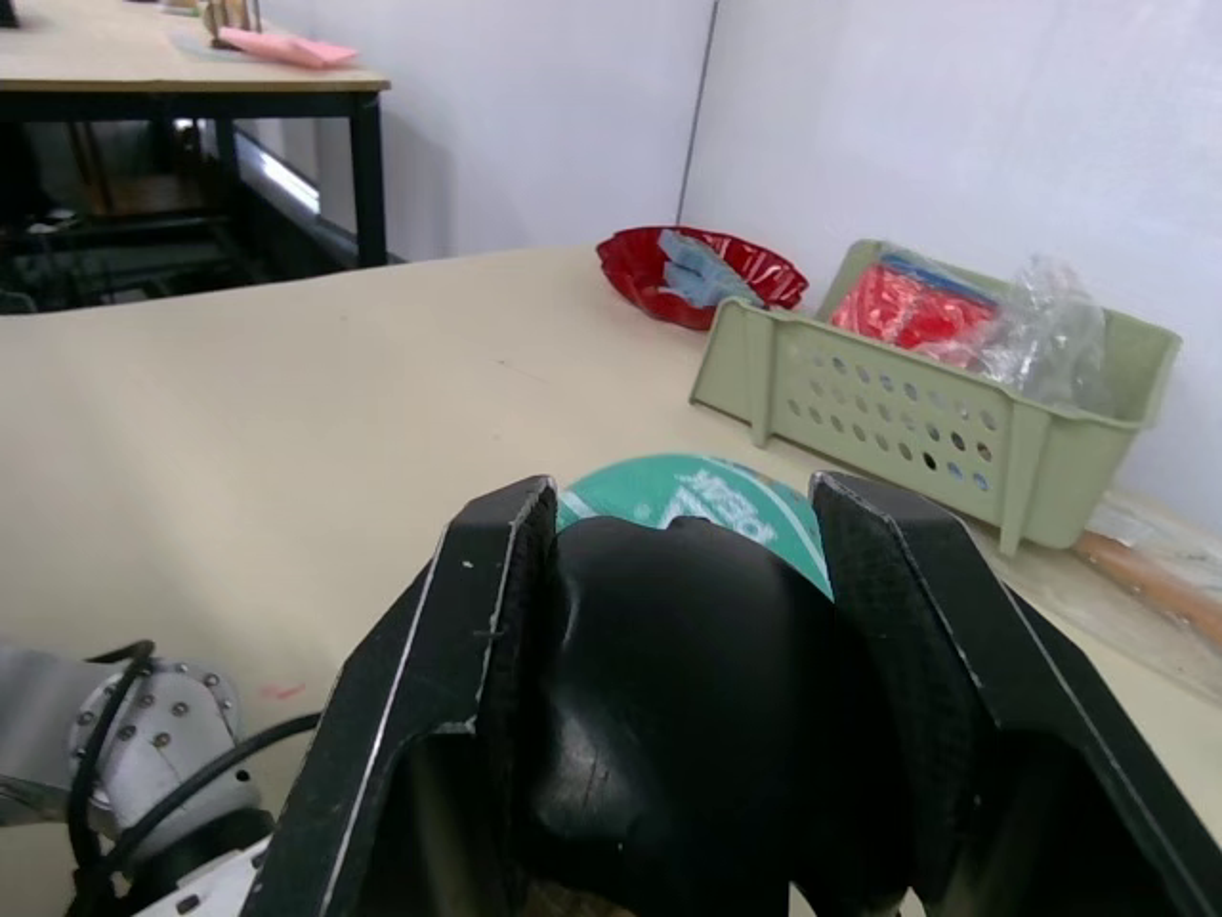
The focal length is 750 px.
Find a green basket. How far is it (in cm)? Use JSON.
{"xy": [1024, 467], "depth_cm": 47.3}
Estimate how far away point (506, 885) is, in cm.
6.4
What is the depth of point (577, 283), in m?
0.841
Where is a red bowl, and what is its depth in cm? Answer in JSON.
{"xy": [634, 258], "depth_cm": 83.4}
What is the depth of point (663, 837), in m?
0.062
